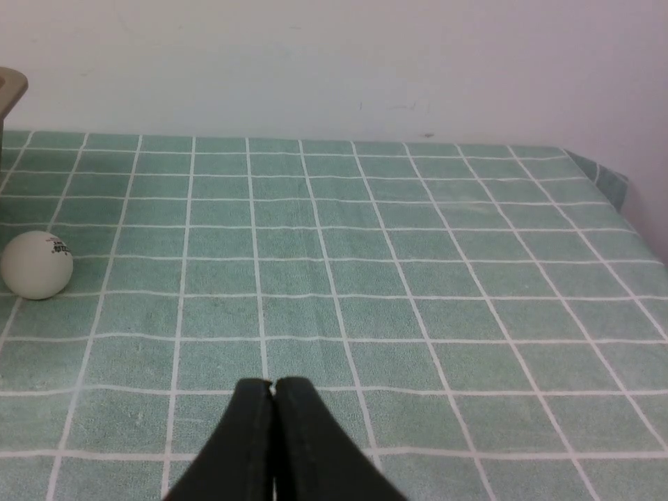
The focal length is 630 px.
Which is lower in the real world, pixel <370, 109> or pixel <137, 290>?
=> pixel <137, 290>
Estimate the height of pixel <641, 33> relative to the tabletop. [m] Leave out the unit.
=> 0.098
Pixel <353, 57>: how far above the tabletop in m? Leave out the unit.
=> 0.073
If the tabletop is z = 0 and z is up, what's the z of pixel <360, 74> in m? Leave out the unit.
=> 0.058
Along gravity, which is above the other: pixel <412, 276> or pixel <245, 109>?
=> pixel <245, 109>
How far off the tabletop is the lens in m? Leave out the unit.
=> 0.241
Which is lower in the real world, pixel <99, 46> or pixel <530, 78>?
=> pixel <530, 78>
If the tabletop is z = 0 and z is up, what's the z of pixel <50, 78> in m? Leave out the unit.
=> 0.051
